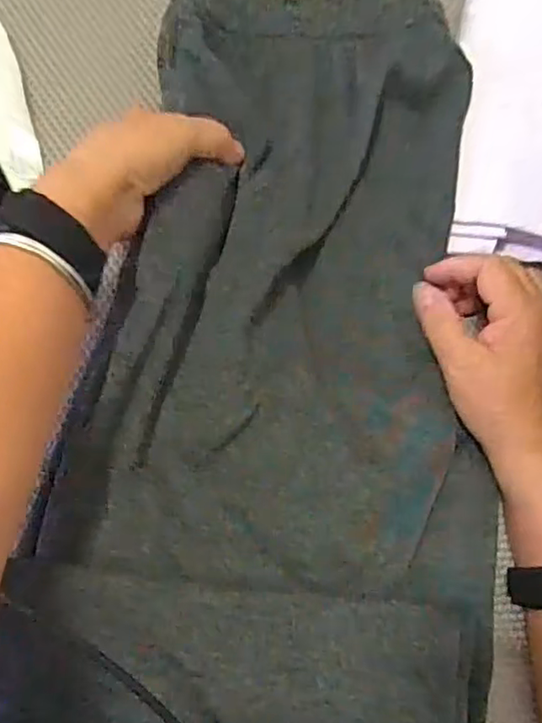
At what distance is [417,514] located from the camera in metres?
0.336

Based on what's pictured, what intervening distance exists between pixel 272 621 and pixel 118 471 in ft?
0.404

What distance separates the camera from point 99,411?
1.057 feet

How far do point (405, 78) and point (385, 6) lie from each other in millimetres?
53

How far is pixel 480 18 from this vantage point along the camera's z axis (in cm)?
48.2

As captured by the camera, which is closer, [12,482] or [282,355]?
[12,482]

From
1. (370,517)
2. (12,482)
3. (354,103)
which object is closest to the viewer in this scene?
(12,482)

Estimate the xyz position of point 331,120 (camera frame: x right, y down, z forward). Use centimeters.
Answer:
(3.5, -14.6, 43.3)

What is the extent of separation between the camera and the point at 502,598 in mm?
342

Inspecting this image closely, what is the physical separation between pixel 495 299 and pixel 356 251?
9.5 centimetres

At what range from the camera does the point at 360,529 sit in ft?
1.071

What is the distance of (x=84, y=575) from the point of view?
292 millimetres

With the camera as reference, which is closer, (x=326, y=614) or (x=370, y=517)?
(x=326, y=614)

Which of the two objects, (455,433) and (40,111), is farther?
(40,111)

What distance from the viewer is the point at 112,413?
0.326 meters

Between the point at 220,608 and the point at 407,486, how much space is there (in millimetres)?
133

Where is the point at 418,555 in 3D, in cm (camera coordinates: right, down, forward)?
(8.4, 11.6, 32.4)

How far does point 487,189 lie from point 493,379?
0.450ft

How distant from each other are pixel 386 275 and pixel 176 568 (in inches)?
9.15

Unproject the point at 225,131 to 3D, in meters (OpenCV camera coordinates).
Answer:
(-0.030, -0.125, 0.379)

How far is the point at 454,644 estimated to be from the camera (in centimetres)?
28.5

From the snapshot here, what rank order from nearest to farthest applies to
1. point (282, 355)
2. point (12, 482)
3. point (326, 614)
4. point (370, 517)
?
point (12, 482) → point (326, 614) → point (370, 517) → point (282, 355)

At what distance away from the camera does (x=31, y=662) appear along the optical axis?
26.7 centimetres
